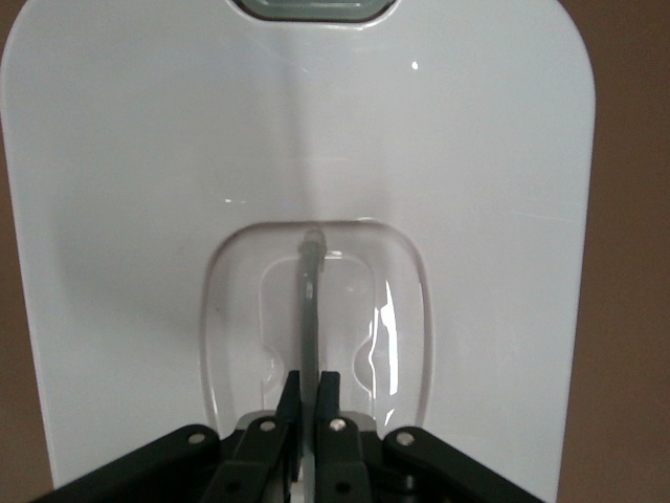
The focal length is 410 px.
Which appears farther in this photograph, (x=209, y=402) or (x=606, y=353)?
(x=606, y=353)

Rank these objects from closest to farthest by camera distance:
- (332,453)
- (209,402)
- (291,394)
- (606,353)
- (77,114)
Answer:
(332,453)
(291,394)
(77,114)
(209,402)
(606,353)

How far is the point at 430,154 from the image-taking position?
0.18m

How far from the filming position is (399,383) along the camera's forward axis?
0.20 metres

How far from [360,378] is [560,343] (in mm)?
99

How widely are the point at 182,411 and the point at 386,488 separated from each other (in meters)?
0.12

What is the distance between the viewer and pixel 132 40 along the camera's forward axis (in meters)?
0.16

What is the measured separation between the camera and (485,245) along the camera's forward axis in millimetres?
186

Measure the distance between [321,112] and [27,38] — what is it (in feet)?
0.38

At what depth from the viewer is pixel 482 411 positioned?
200 mm

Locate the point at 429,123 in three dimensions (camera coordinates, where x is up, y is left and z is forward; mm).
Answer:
(57, -39, 173)

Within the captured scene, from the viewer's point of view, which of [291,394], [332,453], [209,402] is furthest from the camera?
[209,402]

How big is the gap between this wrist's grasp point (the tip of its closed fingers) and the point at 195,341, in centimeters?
6.7

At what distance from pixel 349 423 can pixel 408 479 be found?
0.076ft

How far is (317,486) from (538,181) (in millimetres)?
156

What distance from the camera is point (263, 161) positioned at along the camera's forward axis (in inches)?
6.95

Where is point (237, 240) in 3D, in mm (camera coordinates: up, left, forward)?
(7, 46, 185)

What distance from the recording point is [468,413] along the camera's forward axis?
20.0 cm

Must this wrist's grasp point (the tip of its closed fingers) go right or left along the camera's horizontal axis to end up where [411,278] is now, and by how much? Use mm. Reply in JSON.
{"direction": "right", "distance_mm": 45}

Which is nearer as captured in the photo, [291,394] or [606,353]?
[291,394]

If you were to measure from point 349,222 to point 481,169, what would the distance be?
6.3 centimetres

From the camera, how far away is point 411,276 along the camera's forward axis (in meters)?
0.19

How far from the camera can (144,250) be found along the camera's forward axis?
18.2 centimetres

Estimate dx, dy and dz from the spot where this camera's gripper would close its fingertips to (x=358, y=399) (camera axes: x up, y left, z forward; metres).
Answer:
(-0.008, -0.020, 0.033)

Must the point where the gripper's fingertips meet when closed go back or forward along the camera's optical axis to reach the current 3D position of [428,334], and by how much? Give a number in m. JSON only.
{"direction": "forward", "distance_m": 0.029}

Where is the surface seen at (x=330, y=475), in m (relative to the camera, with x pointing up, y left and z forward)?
(-0.049, 0.002, 0.090)

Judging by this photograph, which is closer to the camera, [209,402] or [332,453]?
[332,453]
